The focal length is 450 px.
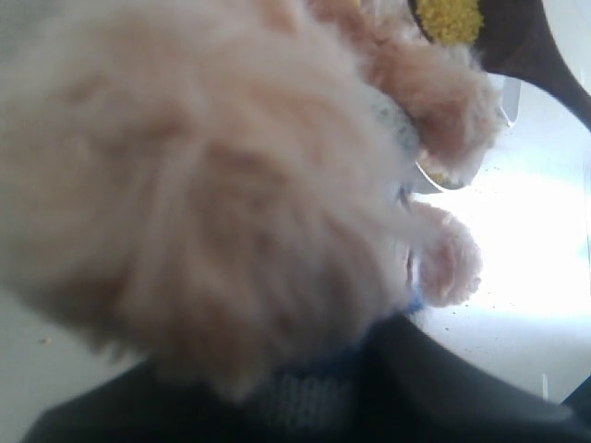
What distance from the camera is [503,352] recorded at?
476 mm

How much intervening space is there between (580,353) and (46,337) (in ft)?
2.465

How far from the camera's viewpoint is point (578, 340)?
681mm

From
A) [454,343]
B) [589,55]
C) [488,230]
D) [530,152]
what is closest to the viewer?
[454,343]

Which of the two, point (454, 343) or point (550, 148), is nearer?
point (454, 343)

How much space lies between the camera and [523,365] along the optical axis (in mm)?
511

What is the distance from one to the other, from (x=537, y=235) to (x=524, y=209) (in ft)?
0.180

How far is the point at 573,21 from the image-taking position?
88.7 centimetres

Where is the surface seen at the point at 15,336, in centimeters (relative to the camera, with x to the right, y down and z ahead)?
(-9.6, 4.7, 15.9)

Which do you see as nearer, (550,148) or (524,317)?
(524,317)

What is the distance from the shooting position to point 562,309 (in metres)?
0.639

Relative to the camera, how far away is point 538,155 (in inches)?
24.92

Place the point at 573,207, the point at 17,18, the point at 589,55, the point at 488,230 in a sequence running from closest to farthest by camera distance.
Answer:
the point at 17,18 < the point at 488,230 < the point at 573,207 < the point at 589,55

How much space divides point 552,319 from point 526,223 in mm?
142

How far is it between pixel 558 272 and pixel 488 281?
0.807 feet

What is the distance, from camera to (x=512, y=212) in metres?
0.537

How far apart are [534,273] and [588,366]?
26.8 centimetres

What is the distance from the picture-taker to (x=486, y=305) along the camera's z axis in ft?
1.491

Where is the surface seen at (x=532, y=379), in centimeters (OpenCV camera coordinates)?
(27.4, 20.6, 52.8)

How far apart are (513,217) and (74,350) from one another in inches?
19.74

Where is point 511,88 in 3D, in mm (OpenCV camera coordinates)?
(272, -141, 574)

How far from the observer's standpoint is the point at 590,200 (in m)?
0.828

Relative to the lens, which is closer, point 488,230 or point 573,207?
point 488,230
